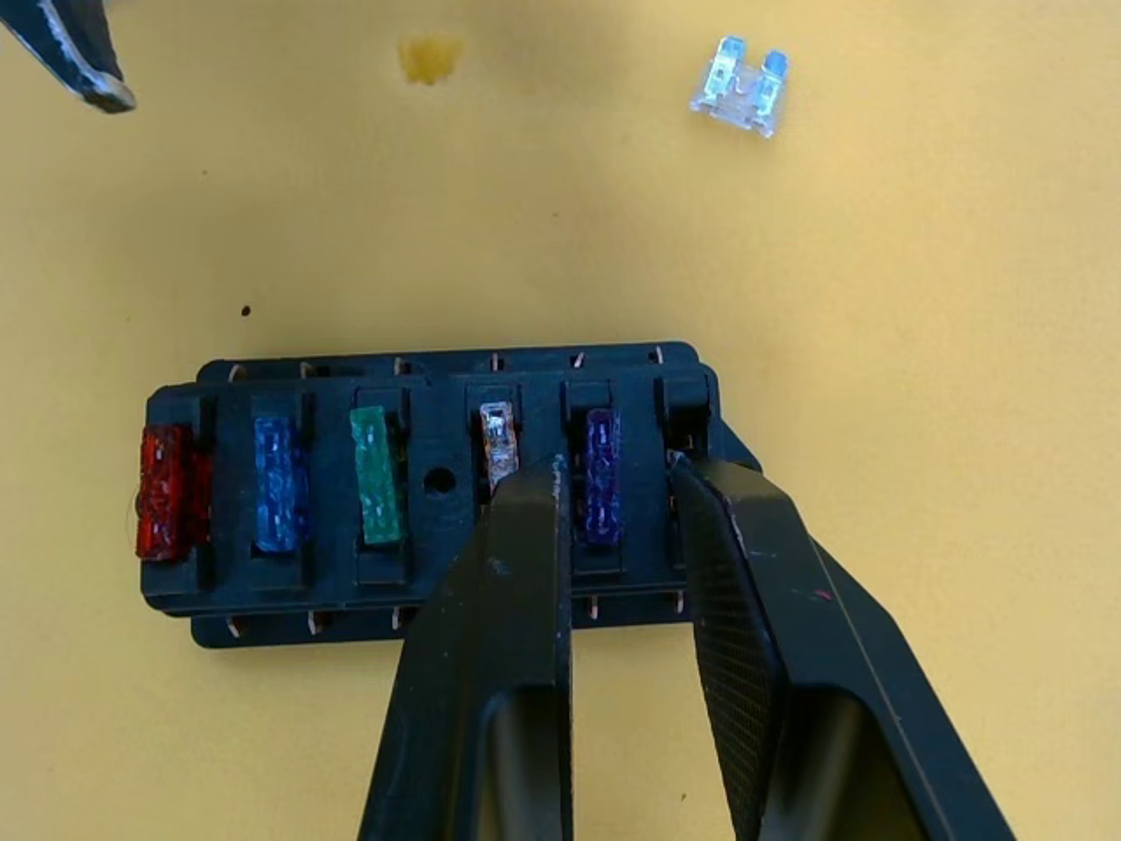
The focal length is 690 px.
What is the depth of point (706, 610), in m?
0.084
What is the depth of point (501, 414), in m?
0.109
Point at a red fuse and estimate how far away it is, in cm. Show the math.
Location: (172, 503)
Opposite edges: (172, 560), (175, 427)
Size in pixels = √((175 − 172)² + (560 − 427)²) = 133 px
True size ≈ 2.0 cm
Depth = focal length × true size / size in pixels = 690 × 2.0 / 133 = 10.4 cm
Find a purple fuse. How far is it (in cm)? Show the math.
Location: (601, 459)
Opposite edges: (603, 409), (603, 545)
Size in pixels = 545 − 409 = 136 px
True size ≈ 2.1 cm
Depth = focal length × true size / size in pixels = 690 × 2.1 / 136 = 10.7 cm
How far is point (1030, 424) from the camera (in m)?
0.138
